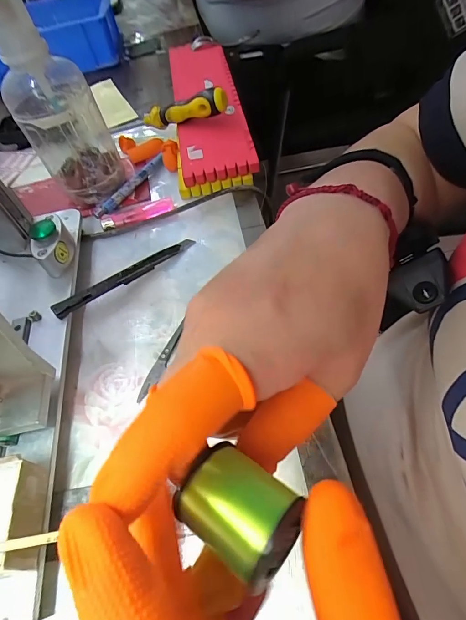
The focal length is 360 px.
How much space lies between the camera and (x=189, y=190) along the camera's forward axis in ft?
1.294

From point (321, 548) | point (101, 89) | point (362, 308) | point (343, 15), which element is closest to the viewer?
point (321, 548)

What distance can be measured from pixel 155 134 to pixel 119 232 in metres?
0.168

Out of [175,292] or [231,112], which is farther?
[231,112]

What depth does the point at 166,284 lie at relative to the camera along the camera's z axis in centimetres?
33.2

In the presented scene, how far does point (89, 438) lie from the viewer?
0.855 feet

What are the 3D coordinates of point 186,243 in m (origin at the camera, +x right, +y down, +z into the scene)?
(-0.046, -0.065, 0.359)

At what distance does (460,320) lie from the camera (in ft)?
0.636

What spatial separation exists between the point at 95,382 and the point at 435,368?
0.235 m

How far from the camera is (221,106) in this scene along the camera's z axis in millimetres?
420

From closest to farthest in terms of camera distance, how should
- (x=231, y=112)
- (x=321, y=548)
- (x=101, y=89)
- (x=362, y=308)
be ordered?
1. (x=321, y=548)
2. (x=362, y=308)
3. (x=231, y=112)
4. (x=101, y=89)

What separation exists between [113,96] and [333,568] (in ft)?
2.171

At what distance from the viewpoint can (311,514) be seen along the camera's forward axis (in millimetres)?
97

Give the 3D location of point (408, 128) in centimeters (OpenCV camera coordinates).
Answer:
(12.1, -12.5, 25.0)

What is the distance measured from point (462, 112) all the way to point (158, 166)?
318mm

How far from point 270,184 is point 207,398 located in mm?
902

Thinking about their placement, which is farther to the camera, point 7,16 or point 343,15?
point 343,15

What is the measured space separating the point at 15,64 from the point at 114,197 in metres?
0.135

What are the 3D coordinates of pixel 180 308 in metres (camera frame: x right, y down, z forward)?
(-0.045, -0.001, 0.315)

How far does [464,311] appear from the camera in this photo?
19.1 cm

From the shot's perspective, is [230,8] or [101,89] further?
[230,8]

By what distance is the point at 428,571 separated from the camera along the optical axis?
0.211m

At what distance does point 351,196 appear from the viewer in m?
0.155
